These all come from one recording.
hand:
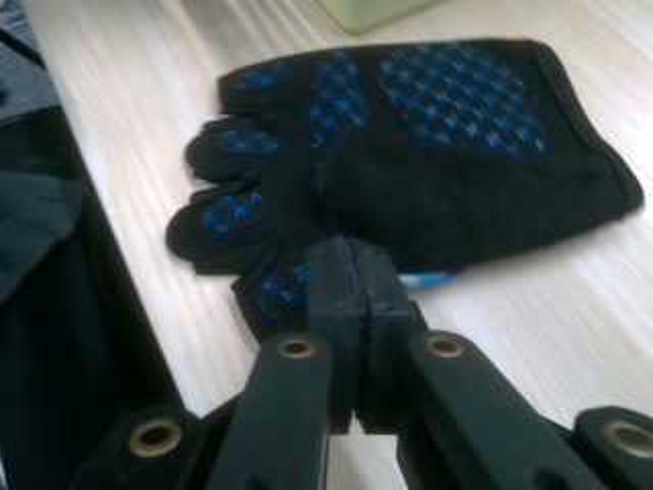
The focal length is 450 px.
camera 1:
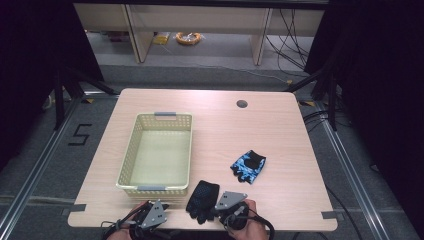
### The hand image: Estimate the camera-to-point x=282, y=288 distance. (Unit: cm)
9.8 cm

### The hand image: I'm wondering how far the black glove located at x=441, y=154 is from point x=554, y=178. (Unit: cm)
3.3 cm

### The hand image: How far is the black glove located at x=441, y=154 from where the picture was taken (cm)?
13.2 cm

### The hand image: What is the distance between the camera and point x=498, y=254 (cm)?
12.4 cm

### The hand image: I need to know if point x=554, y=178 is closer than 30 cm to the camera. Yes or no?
Yes

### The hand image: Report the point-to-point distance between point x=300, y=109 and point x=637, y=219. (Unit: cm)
10.7 cm

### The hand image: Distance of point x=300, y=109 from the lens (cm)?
13.9 cm

